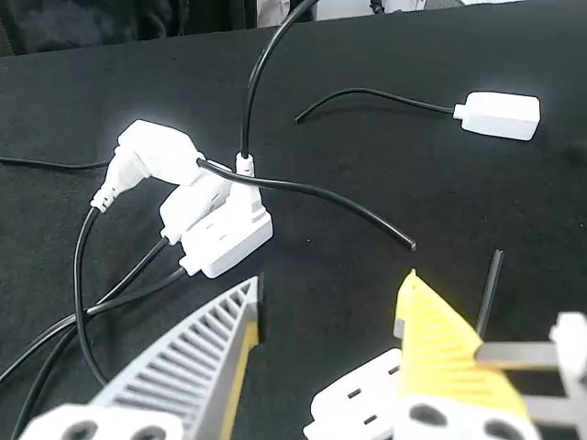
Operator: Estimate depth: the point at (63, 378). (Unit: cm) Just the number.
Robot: 20.8
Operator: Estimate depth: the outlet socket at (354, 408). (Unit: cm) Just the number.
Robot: 18.4
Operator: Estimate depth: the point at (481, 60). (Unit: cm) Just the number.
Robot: 38.3
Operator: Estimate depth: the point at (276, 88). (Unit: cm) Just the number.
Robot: 35.9
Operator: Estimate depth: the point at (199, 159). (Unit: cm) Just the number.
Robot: 23.8
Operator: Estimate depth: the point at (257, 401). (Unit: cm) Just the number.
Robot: 20.1
